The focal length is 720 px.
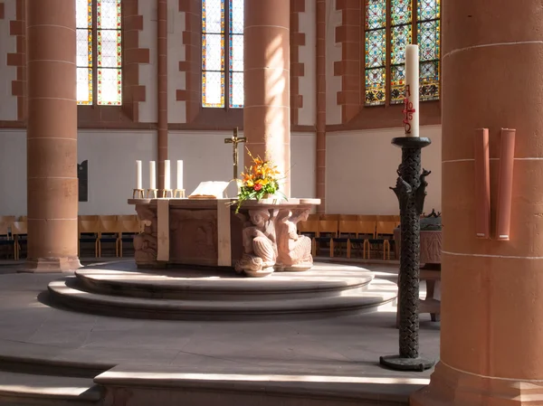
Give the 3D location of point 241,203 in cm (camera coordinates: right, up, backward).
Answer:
(-36, 0, -855)

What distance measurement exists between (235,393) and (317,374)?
58 centimetres

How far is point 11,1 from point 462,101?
50.8ft

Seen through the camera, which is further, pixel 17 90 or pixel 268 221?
pixel 17 90

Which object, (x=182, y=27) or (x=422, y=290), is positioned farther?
(x=182, y=27)

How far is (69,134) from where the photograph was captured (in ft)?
39.9

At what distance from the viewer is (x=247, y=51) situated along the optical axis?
10.2 metres

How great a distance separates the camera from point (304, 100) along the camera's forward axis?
17.7 m

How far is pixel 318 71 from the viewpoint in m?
17.7

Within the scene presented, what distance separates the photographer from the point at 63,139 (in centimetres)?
1209

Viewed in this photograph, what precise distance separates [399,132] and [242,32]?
4645mm

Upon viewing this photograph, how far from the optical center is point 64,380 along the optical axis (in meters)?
5.44

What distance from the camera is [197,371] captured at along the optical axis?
507 centimetres

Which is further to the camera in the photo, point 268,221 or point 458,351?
point 268,221

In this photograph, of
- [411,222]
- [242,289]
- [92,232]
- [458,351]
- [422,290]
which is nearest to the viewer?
[458,351]

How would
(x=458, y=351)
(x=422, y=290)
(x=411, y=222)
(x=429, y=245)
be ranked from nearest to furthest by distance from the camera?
(x=458, y=351) → (x=411, y=222) → (x=429, y=245) → (x=422, y=290)

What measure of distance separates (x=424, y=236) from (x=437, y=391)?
8.18 ft

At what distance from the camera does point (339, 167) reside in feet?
57.2

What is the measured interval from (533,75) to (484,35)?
0.32 m

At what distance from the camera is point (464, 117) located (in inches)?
153

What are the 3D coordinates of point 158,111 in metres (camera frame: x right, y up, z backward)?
(-2.69, 2.18, -17.30)

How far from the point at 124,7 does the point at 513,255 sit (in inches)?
600

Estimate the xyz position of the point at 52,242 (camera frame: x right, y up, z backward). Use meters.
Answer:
(-3.60, -0.66, -11.95)
